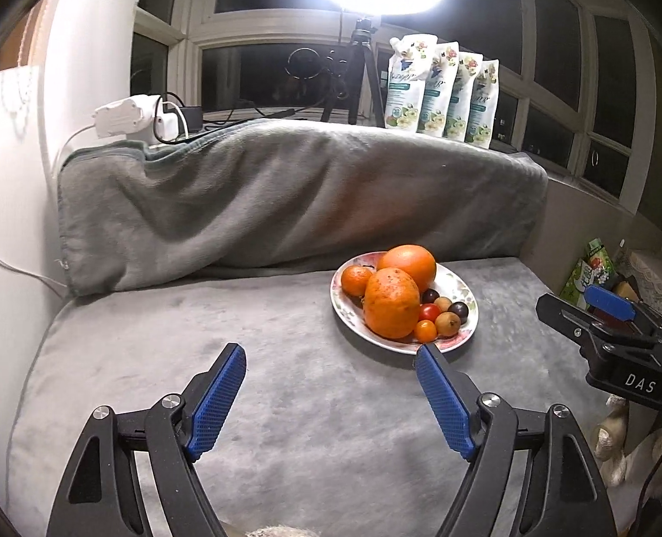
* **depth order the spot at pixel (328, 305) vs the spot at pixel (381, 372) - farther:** The spot at pixel (328, 305)
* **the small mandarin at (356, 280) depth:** 29.3 cm
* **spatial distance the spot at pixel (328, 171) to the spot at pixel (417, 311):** 18.9 cm
